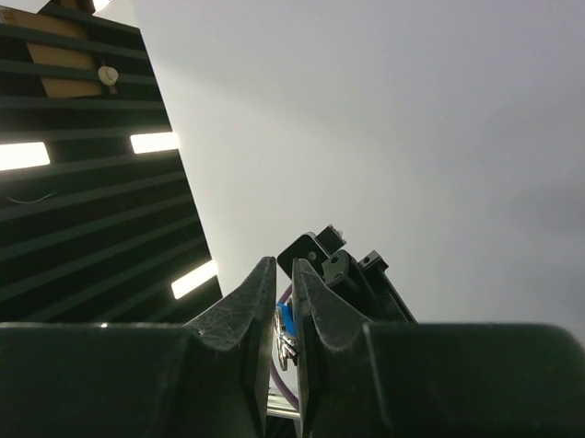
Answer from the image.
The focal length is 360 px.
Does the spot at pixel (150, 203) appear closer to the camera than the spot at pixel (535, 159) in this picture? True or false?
false
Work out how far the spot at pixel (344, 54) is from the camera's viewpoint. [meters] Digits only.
0.58
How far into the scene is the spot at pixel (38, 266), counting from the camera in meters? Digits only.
2.46
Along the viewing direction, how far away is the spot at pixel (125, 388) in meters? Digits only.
0.03
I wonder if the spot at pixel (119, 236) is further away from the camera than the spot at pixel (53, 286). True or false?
true
